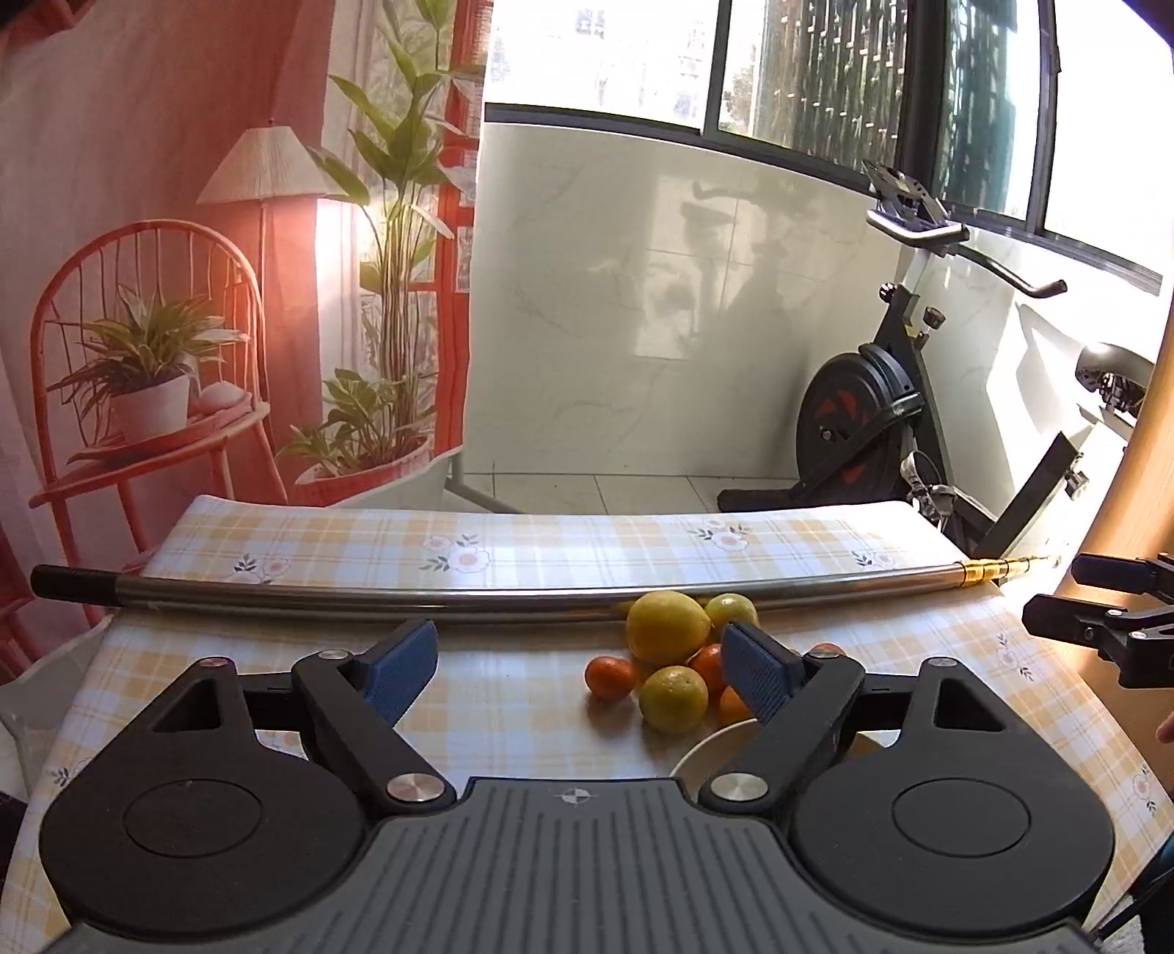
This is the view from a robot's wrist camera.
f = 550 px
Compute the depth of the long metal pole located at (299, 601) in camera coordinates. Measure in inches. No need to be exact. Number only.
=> 15
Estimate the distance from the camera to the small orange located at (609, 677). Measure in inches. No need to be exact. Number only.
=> 14
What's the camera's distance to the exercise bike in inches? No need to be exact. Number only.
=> 46
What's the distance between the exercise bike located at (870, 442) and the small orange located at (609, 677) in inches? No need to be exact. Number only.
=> 43
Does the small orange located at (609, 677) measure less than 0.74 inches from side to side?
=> No.
